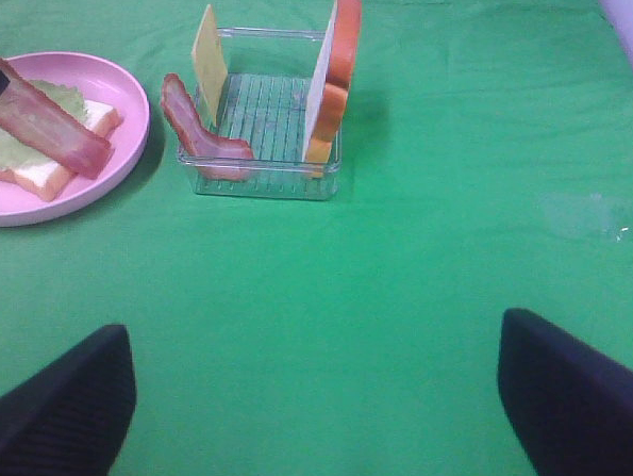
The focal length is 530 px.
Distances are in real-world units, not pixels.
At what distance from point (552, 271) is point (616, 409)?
0.372m

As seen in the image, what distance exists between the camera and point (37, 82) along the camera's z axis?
50.6cm

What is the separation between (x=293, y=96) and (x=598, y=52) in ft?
1.173

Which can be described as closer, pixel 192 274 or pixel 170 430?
pixel 170 430

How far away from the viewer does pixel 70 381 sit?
3.59 inches

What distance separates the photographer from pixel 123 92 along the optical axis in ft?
1.659

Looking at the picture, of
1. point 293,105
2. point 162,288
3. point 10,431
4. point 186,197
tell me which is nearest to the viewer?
point 10,431

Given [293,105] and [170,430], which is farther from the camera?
[293,105]

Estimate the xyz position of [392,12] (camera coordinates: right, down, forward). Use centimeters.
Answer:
(9.2, -27.5, 64.2)

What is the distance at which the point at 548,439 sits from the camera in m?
0.103

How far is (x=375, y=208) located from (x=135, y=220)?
7.91 inches

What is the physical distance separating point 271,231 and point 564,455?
0.352 metres

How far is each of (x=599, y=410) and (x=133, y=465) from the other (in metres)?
0.308

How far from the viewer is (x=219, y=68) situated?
53.0 cm

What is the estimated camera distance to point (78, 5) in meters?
0.618

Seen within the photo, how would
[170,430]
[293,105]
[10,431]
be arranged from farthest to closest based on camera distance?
1. [293,105]
2. [170,430]
3. [10,431]

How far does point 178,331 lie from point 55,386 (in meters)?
0.300

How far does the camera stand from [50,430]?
8.5 centimetres

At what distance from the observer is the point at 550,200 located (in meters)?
0.471

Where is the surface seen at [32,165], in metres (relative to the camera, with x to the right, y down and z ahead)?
(-0.234, -0.060, 0.437)

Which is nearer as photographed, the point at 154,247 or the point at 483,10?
the point at 154,247

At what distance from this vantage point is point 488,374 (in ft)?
1.222

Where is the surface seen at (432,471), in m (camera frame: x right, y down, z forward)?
(0.070, 0.142, 0.334)
